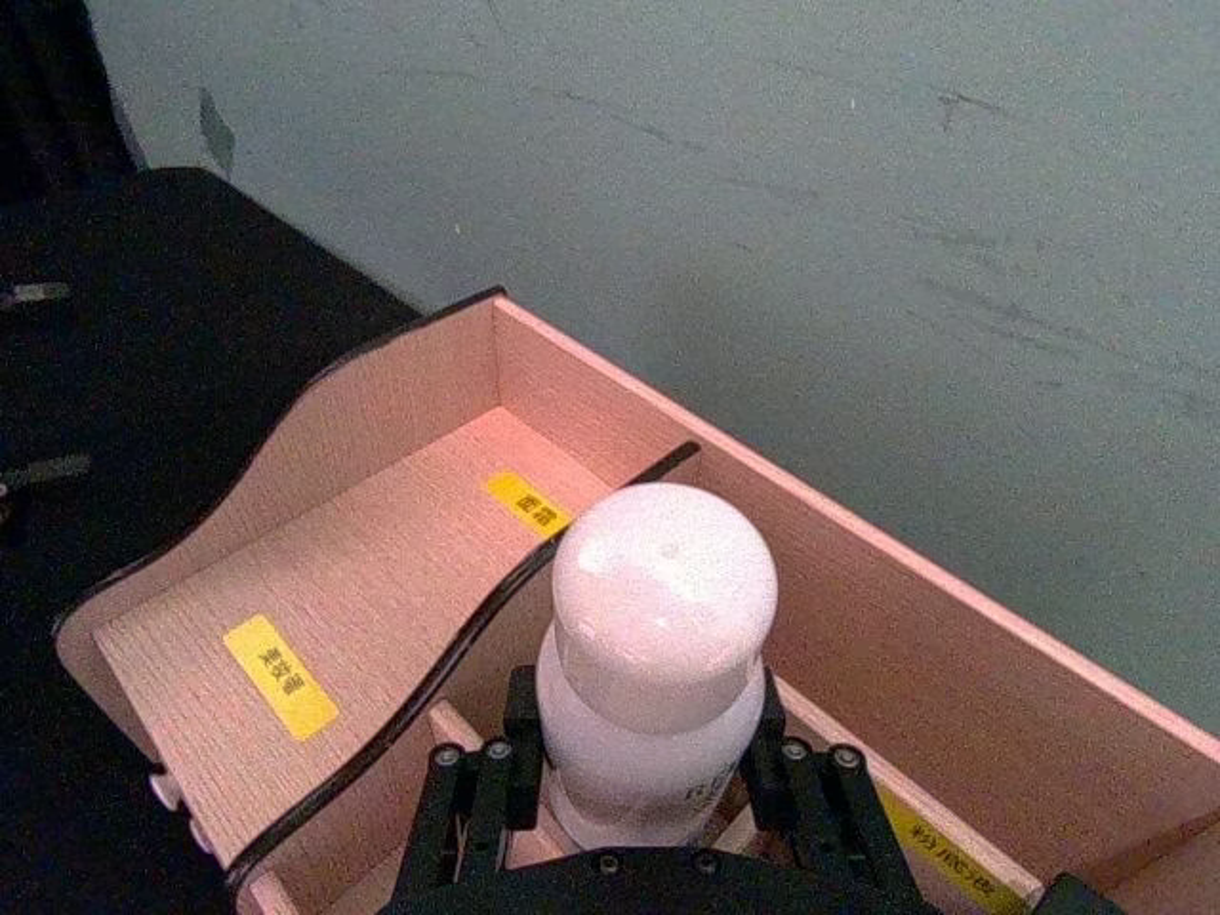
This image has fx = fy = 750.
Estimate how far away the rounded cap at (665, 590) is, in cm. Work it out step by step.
True size ≈ 3.9 cm
Edge pixels: (665, 483), (665, 731)
Size in pixels = 731 - 483 = 248 px
Depth = focal length × true size / size in pixels = 750 × 3.9 / 248 = 11.8 cm
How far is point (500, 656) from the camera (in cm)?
21.5
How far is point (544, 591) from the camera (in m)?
0.21
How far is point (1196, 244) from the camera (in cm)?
20.9
